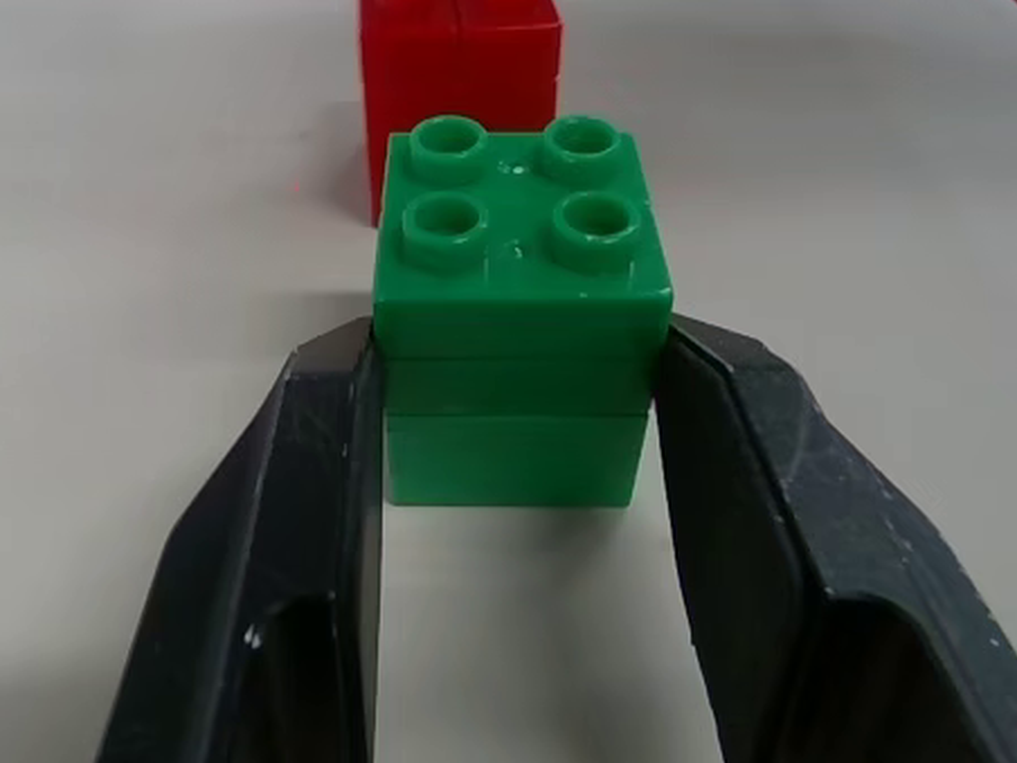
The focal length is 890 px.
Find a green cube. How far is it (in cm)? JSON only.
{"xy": [518, 286], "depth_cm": 9.4}
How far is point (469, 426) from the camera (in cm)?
10.9
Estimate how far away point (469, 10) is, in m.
0.133
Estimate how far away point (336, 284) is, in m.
0.138
